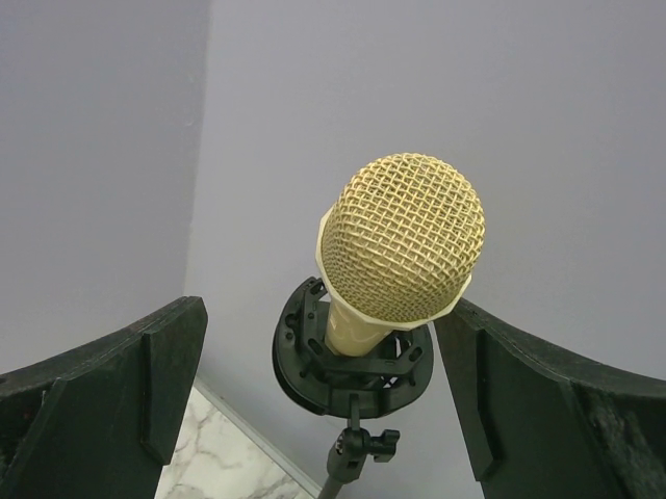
[INFO] more distant of point <510, 123> / point <125, 36>: point <125, 36>
[INFO] estimated depth of point <536, 369>: 8 centimeters
[INFO] point <36, 243> z distance from camera: 34 centimeters
[INFO] measured depth of point <630, 452>: 6 centimeters
[INFO] lens-to-point <30, 239> distance: 34 centimeters
